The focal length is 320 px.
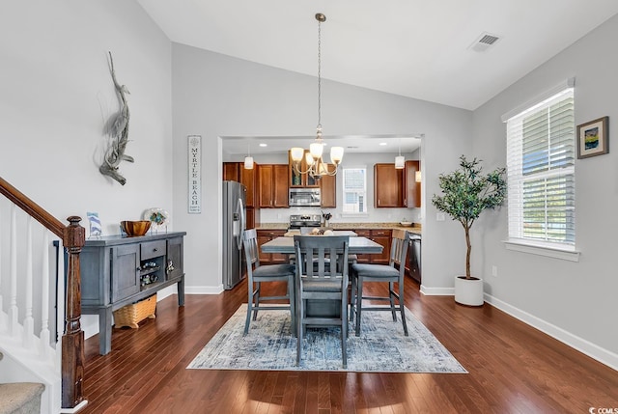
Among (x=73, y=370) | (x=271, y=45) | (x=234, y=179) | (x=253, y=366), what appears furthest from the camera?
(x=234, y=179)

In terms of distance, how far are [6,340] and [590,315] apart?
3959mm

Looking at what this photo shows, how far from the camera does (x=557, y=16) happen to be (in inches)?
96.0

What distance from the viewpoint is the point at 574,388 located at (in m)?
2.00

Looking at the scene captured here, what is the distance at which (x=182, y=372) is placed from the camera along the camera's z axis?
222cm

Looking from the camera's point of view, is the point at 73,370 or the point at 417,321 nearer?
the point at 73,370

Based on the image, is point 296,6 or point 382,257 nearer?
point 296,6

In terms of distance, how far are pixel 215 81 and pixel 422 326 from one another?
13.2 ft

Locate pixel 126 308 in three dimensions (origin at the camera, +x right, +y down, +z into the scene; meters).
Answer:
(-1.77, 0.98, 3.07)

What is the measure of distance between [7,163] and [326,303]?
2.63 meters

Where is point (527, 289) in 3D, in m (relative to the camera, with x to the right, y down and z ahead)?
(2.23, 0.85, 3.25)

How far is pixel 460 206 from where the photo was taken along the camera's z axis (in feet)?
12.3

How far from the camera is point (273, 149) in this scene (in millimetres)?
6836

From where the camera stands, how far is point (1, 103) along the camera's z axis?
2111mm

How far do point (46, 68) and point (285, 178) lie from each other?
15.8ft

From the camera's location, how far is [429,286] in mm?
4375

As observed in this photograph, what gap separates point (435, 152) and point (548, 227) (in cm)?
172

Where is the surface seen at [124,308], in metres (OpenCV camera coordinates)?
(-1.79, 0.98, 3.07)

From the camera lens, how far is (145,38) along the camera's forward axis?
3.82 metres

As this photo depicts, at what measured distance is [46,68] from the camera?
2.46m

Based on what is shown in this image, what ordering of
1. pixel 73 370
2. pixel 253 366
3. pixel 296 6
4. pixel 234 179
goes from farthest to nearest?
pixel 234 179
pixel 296 6
pixel 253 366
pixel 73 370

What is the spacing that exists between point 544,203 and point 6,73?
455cm

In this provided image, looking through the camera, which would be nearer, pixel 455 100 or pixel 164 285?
pixel 164 285
